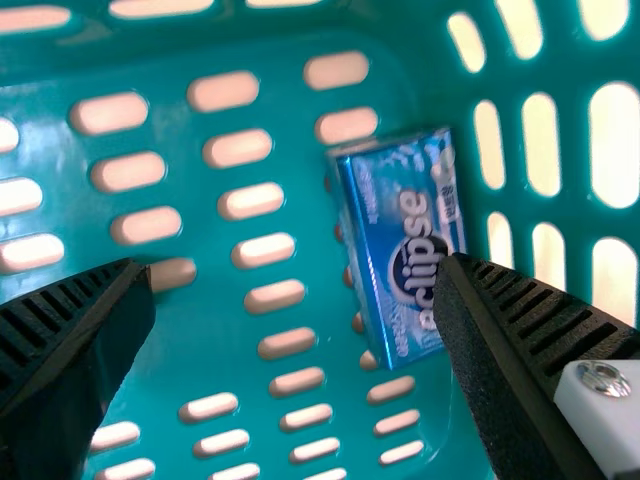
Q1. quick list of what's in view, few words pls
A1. teal slotted basket, blue Eclipse pack, black gripper fingers

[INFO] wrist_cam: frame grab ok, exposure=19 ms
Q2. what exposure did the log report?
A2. 19 ms

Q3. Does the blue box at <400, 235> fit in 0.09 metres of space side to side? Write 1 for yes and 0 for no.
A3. 1

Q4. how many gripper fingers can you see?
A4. There are two gripper fingers in view.

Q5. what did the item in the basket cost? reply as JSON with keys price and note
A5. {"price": null, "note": "can't tell the price from the photo"}

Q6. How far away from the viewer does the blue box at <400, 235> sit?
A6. The depth is 0.126 metres.

